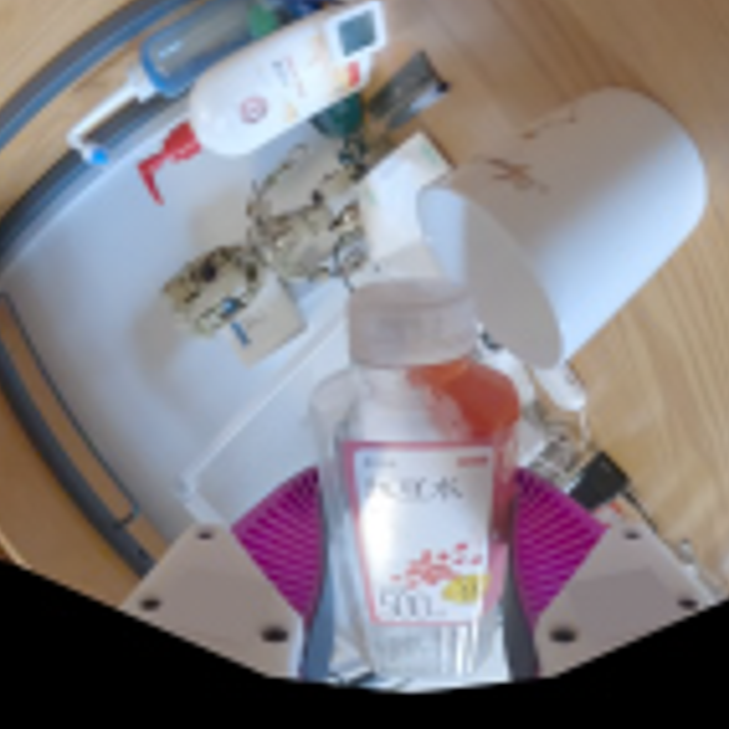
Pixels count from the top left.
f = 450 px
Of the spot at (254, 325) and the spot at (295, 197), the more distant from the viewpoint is the spot at (254, 325).
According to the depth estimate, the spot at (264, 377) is 53.5cm from the camera.
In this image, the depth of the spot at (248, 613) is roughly 7.9cm.
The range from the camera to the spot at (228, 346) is 52.4cm.
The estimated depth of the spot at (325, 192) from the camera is 37.7cm.
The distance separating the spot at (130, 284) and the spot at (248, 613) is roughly 51.1cm.
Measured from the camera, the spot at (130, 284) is 49.4cm away.
